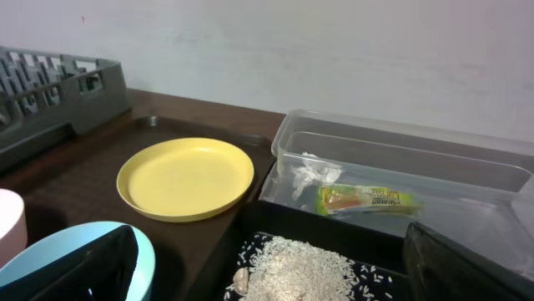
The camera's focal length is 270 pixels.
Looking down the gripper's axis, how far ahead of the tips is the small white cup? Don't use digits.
Thirteen centimetres.
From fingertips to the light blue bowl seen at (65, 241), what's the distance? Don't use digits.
Twenty-four centimetres.
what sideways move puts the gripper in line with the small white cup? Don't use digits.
Left: twenty-four centimetres.
